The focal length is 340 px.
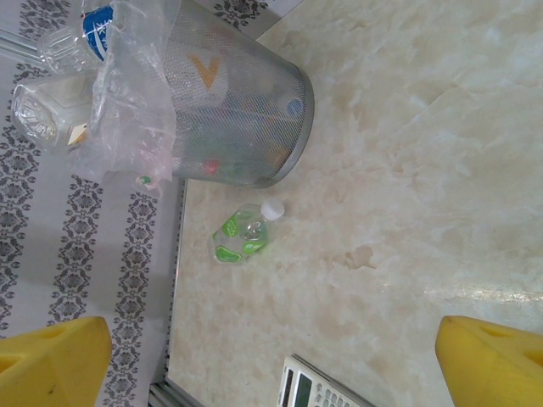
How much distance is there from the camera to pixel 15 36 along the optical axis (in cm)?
68.2

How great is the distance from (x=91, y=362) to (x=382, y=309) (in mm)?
327

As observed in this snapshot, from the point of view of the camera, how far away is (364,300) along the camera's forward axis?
0.38 meters

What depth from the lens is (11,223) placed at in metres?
0.68

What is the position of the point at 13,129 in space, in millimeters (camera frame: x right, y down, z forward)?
(-542, -163, 692)

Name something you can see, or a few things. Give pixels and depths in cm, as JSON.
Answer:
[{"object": "bin", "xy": [246, 110], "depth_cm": 42.4}, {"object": "flat grey calculator", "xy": [318, 392], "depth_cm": 39.0}]

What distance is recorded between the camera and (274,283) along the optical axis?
19.86 inches

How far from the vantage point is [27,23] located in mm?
651

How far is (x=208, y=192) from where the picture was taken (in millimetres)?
724

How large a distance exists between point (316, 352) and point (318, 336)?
2.0 centimetres

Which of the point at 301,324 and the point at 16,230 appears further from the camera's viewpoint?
the point at 16,230

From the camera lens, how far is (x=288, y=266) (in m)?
0.49

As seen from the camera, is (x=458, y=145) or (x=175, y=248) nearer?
(x=458, y=145)

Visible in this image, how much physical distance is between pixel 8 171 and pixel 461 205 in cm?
81.3

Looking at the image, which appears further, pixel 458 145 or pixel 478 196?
pixel 458 145

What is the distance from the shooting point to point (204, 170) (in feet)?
1.51

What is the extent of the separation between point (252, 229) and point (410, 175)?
9.23 inches

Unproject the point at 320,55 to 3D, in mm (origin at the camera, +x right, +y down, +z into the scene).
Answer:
(73, -229, 501)
